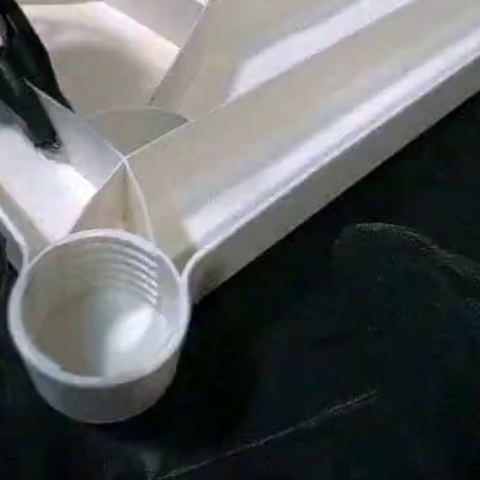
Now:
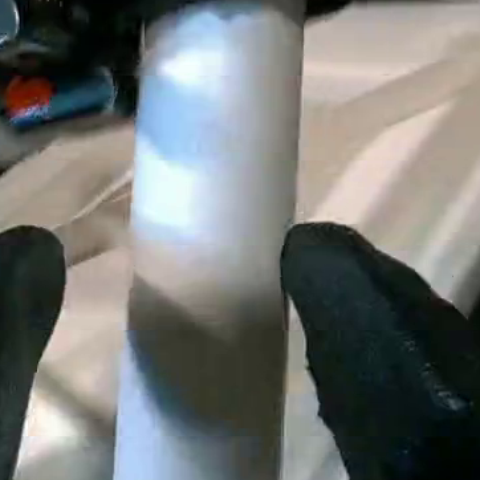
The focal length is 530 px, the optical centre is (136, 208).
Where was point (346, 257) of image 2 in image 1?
on the gripper
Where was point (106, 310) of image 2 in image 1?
[99, 26]
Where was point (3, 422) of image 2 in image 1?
on the gripper
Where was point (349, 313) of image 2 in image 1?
on the gripper
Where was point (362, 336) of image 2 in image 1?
on the gripper
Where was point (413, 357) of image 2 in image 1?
on the gripper
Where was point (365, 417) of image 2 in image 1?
on the gripper
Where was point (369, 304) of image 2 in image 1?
on the gripper
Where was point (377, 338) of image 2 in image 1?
on the gripper
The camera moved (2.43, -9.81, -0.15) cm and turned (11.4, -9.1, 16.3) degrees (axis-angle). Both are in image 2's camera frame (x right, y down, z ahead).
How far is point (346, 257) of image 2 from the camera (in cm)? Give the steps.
In image 1: it moves with the camera, so can't triangulate
Depth ≈ 8.5 cm
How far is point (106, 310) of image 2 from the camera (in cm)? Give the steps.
In image 1: (99, 26)
Lens distortion: small
With the camera's turn undone = (99, 26) rotated by (-11.4, 9.1, -16.3) degrees = (150, 142)
Disparity in y = 142 - 310 = -168 px
Pixels from centre = 142 - 208 = -66 px
Depth = (focal length × move down - pixels from centre × move ahead) / disparity = (530 × (-9.81) - (-66) × (-0.15)) / (-168) = (-5199.3 - 9.9) / (-168) = -5209.2 / (-168) = 31.0 cm
